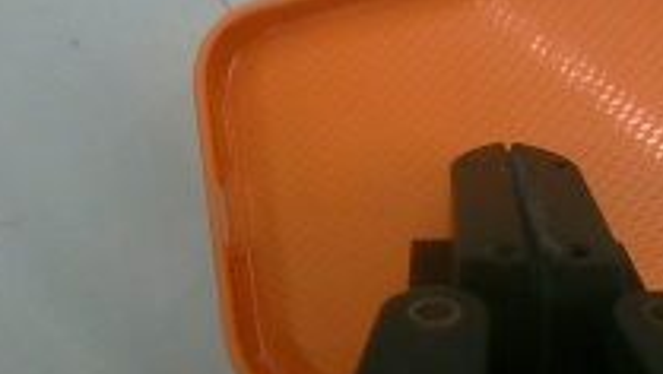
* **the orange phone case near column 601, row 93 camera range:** 4.7 inches
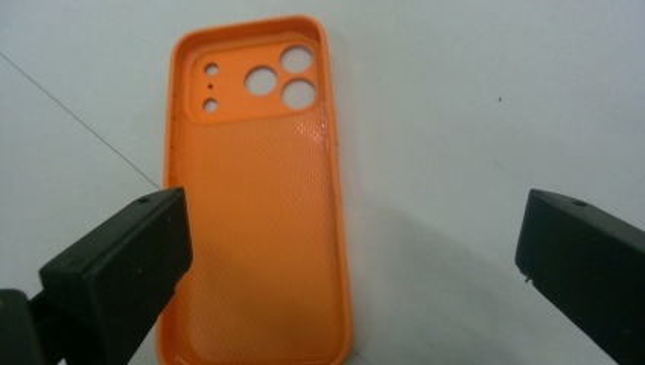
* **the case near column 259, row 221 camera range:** 5.7 inches
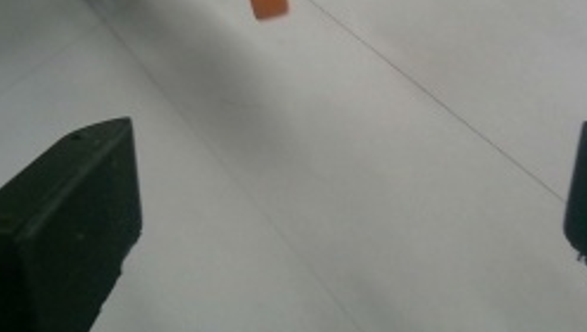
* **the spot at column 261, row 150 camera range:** 9.4 inches
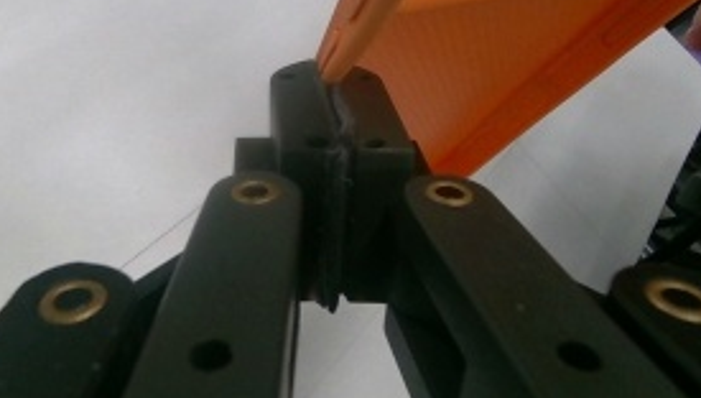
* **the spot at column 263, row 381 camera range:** 2.1 inches
